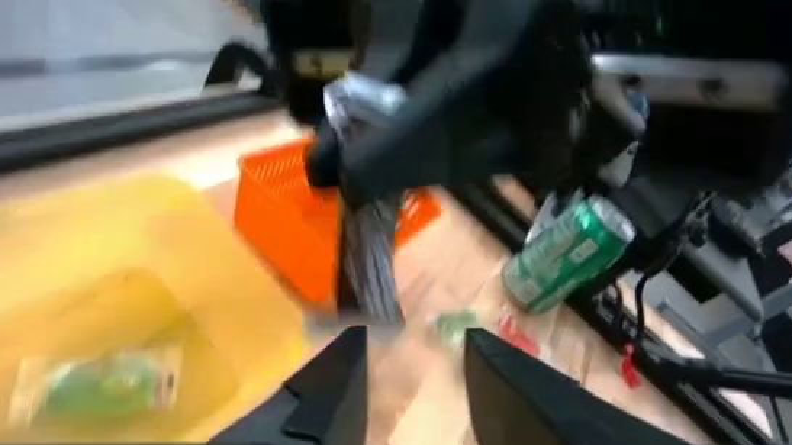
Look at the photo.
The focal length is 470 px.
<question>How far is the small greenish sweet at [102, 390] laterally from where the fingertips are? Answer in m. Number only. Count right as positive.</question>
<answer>-0.136</answer>
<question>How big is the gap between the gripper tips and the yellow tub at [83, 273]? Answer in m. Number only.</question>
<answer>0.223</answer>
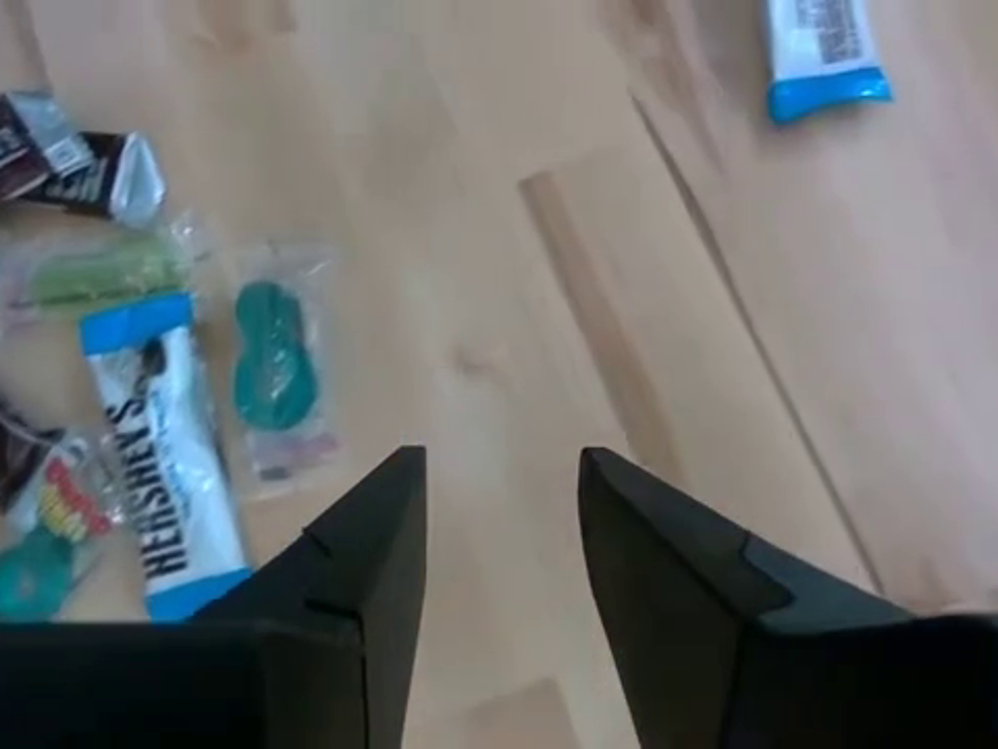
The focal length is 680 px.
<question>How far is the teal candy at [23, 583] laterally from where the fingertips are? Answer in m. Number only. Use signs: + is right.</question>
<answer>-0.132</answer>
